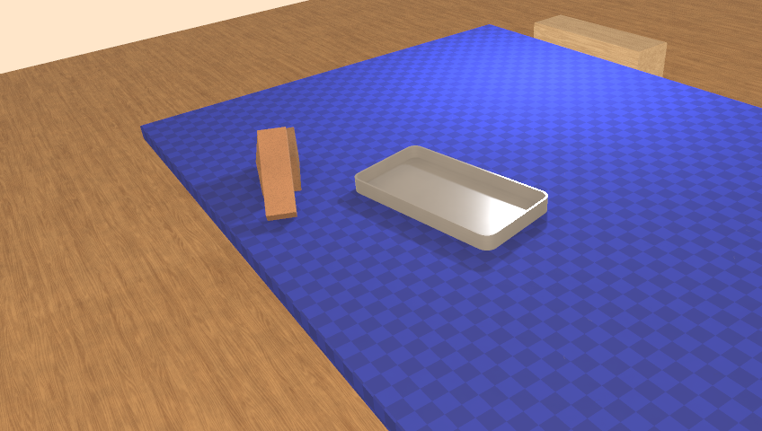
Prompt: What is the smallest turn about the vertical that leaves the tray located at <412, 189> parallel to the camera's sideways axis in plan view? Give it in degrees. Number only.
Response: 46

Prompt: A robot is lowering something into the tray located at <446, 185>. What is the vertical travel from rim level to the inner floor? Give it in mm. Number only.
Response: 20

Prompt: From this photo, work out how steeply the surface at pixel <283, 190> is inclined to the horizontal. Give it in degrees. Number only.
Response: 38

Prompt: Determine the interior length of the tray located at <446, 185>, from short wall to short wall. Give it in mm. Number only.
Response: 259

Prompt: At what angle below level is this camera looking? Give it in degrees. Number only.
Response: 32

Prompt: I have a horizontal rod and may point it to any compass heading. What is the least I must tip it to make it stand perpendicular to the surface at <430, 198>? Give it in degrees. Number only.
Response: 90

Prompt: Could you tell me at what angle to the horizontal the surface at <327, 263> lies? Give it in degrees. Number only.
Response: 0

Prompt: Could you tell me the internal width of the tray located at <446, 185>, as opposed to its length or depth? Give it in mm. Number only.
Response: 133

